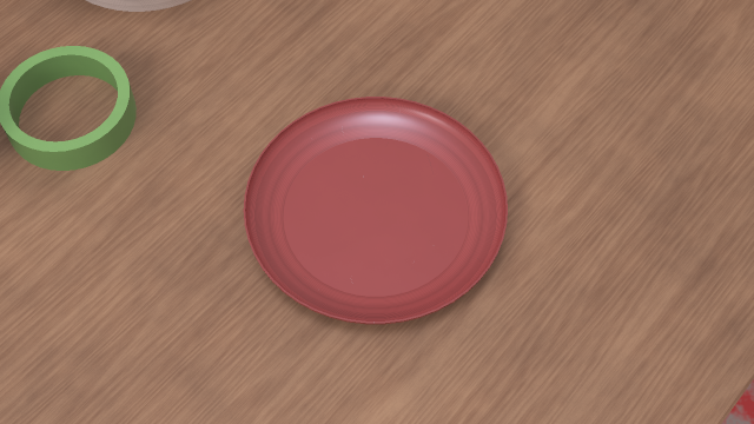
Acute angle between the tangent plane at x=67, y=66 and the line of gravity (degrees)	0
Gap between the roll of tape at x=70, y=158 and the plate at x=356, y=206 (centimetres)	10
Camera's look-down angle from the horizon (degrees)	59
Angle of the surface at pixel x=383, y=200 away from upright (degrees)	90
